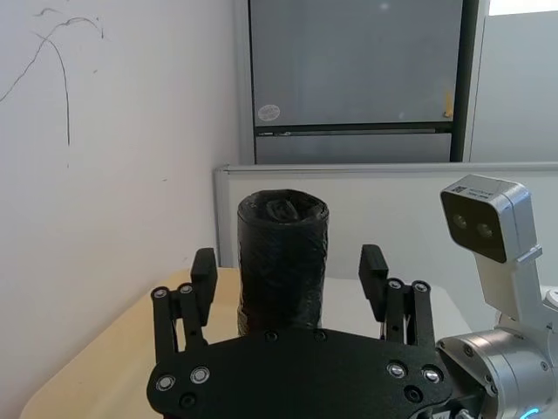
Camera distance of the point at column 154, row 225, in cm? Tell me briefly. From the viewpoint of this photo, the point at column 154, row 225 is 57.1 cm away.
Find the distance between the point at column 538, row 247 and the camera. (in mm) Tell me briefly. The range from the camera to the point at column 538, row 247 is 184 mm.
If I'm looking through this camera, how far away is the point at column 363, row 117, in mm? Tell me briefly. The point at column 363, row 117 appears at a camera distance of 975 mm.
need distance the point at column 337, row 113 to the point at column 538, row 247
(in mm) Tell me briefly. The point at column 337, row 113 and the point at column 538, row 247 are 853 mm apart.
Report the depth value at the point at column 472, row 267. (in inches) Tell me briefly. The distance between the lens and the point at column 472, row 267 is 30.9 in.
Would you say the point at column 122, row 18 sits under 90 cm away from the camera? yes
